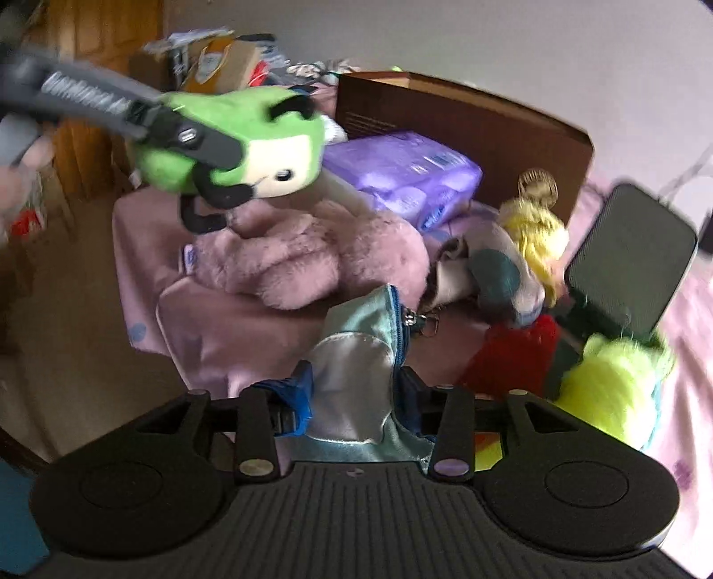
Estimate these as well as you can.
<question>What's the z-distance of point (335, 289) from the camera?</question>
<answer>The distance between the lens and point (335, 289) is 19.1 cm.</answer>
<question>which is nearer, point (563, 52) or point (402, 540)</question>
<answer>Between point (402, 540) and point (563, 52), the nearer to the camera turns out to be point (402, 540).</answer>
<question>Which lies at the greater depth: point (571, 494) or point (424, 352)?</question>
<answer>Of point (571, 494) and point (424, 352), the camera is farther from point (424, 352).</answer>
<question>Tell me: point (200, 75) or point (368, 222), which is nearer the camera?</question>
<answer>Point (200, 75) and point (368, 222) differ in depth, and the closer of them is point (368, 222).</answer>
